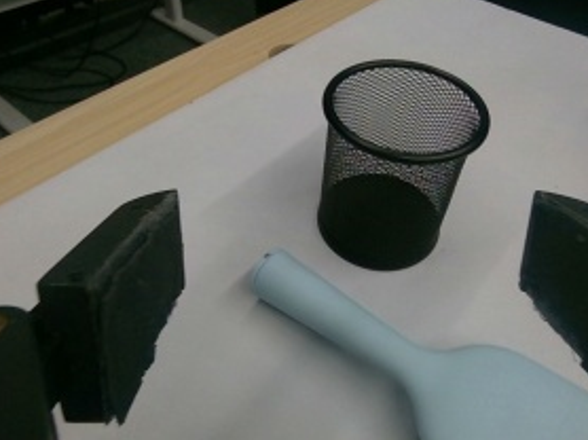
Would a ruler show the black pen cup as wider than 5 inches?
A. Yes B. No
B
how big is the black pen cup lengthwise
Round it.
5 inches
distance camera the black pen cup
A. 9 inches B. 5 inches
A
